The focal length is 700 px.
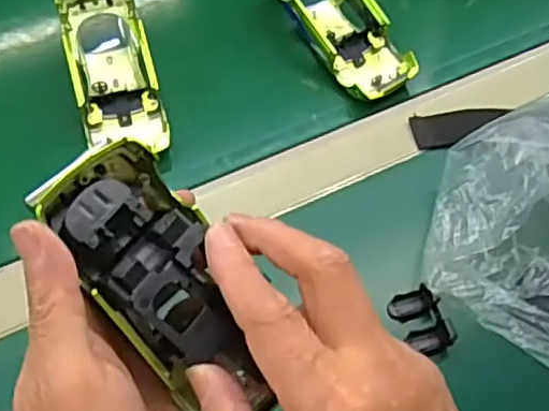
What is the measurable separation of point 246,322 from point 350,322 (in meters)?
0.036

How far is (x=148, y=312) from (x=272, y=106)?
0.260m

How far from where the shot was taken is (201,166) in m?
0.462

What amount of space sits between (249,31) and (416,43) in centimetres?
16.4

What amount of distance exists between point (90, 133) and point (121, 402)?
0.834ft

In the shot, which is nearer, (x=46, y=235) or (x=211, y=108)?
(x=46, y=235)

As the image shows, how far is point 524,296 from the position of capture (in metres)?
0.405

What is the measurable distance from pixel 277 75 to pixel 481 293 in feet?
0.710

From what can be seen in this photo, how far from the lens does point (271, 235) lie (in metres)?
0.265

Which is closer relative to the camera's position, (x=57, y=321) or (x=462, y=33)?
(x=57, y=321)

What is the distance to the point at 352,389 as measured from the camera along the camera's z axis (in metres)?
0.226

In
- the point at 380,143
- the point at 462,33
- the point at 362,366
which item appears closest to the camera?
the point at 362,366

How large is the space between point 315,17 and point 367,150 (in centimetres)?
12.4

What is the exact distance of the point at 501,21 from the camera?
1.916 feet

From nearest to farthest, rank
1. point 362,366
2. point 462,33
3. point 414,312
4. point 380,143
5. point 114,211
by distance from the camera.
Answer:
point 362,366 → point 114,211 → point 414,312 → point 380,143 → point 462,33

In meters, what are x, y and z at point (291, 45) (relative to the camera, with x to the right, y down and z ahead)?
(0.013, -0.121, 0.525)

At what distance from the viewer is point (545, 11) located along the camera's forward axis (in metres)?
0.577

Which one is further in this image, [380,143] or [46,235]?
[380,143]

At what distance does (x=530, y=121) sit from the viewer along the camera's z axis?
16.11 inches

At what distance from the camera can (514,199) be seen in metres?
0.411

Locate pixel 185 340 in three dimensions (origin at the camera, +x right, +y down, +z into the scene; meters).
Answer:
(-0.033, 0.050, 0.264)

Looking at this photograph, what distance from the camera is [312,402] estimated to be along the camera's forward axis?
226 mm

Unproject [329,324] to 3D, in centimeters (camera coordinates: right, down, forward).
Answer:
(1.9, 4.1, 24.5)
